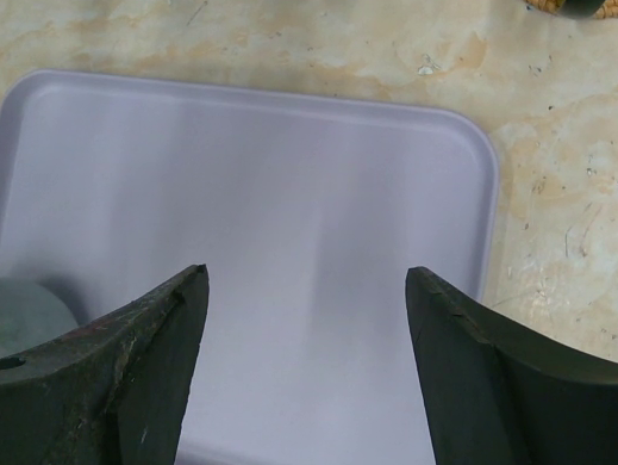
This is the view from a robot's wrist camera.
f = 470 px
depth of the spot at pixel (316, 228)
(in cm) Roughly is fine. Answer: 26 centimetres
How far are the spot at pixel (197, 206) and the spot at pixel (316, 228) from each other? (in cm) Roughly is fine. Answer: 7 centimetres
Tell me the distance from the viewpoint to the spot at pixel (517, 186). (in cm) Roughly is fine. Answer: 24 centimetres
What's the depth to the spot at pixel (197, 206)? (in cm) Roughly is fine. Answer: 28 centimetres
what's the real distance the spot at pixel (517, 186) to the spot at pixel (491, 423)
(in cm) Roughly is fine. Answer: 19 centimetres
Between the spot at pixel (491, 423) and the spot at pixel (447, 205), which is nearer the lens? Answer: The spot at pixel (491, 423)
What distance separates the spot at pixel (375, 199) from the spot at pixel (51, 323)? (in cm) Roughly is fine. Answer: 19 centimetres
